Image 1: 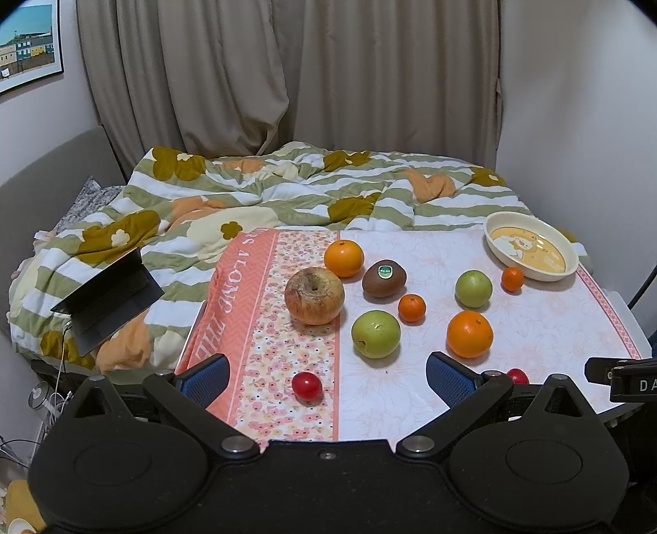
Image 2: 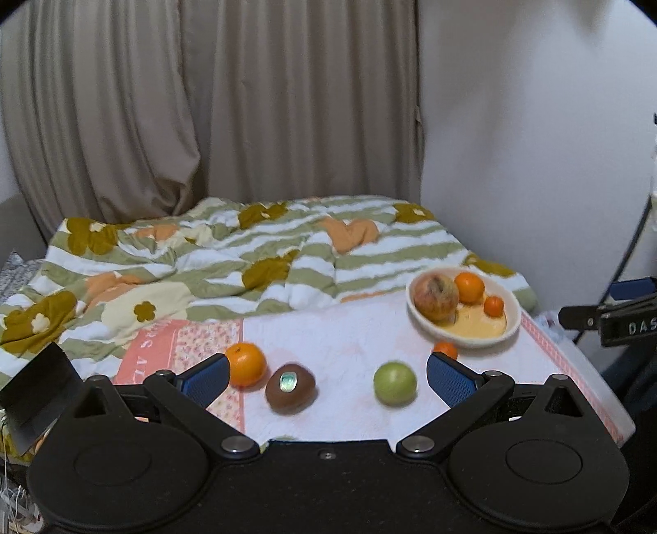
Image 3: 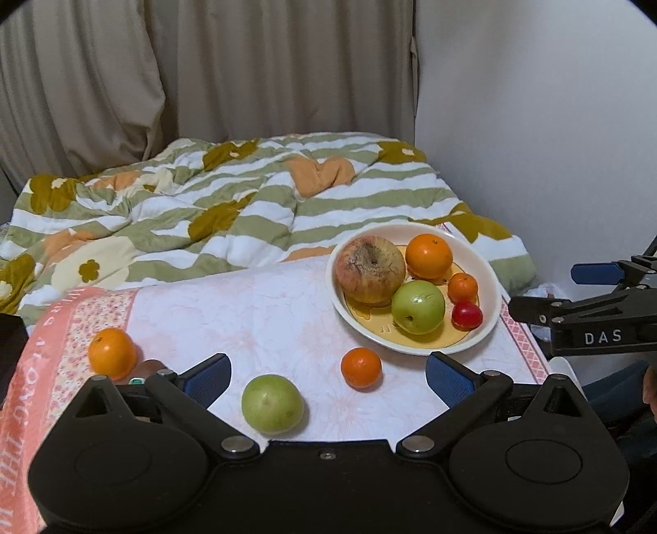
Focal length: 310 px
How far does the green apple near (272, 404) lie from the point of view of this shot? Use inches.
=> 8.8
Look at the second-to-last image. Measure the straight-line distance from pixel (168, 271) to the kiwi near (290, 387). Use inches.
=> 30.7
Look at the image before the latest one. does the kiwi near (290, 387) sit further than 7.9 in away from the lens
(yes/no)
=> Yes
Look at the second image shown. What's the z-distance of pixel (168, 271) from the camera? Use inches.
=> 36.1
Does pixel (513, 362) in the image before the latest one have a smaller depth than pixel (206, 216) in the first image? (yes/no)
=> Yes
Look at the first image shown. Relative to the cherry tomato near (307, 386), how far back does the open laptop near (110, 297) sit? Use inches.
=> 16.0
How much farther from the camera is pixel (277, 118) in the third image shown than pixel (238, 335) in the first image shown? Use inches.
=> 34.0
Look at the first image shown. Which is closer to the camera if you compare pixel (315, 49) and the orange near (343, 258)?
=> orange near (343, 258)
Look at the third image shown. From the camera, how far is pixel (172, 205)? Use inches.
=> 31.3
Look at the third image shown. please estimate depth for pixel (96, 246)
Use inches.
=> 25.7
